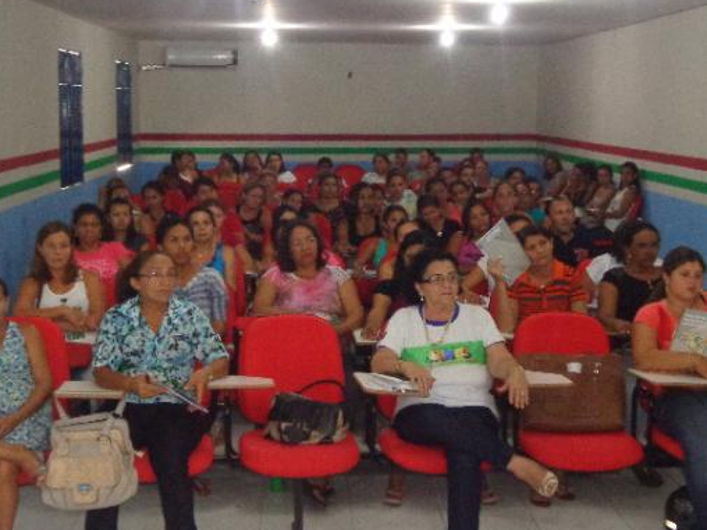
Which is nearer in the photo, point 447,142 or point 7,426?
point 7,426

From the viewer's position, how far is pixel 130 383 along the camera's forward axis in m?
4.28

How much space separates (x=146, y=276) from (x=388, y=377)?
3.36 ft

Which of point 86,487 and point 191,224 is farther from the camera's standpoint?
point 191,224

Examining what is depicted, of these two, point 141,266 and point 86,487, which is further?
point 141,266

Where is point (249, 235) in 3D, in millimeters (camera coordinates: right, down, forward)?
(-771, -217, 8571)

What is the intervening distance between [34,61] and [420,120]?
26.5 feet

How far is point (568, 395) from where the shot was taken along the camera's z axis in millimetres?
4575

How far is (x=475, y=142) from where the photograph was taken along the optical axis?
673 inches

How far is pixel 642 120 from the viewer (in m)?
11.8

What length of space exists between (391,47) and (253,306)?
1132 cm

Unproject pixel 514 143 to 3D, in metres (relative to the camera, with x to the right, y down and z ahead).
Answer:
(2.40, -1.81, 17.17)

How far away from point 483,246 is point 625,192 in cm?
574

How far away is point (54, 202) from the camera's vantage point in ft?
34.5

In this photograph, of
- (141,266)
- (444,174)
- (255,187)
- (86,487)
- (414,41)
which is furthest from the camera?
(414,41)

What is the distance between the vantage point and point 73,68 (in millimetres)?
11610

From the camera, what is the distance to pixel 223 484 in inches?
206

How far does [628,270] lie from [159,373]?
267 centimetres

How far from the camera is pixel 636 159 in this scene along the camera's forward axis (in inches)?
472

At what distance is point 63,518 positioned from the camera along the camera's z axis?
15.9ft

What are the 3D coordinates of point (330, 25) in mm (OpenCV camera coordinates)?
(-258, -2690, 12962)

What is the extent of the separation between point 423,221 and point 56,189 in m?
4.81

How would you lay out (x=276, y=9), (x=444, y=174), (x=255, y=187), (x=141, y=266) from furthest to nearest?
1. (x=444, y=174)
2. (x=276, y=9)
3. (x=255, y=187)
4. (x=141, y=266)
